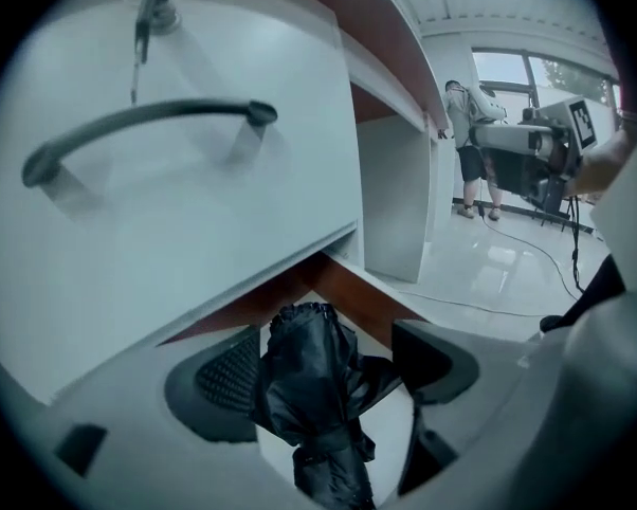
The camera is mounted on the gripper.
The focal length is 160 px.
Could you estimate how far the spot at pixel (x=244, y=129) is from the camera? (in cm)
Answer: 6.3 cm
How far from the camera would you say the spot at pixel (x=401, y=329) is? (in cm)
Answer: 7.0 cm
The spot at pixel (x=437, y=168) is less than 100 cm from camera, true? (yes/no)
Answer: yes
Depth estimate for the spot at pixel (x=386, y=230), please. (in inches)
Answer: 26.6 in
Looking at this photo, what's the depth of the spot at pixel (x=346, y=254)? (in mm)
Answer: 208 mm
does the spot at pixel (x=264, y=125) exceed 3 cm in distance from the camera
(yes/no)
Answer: yes
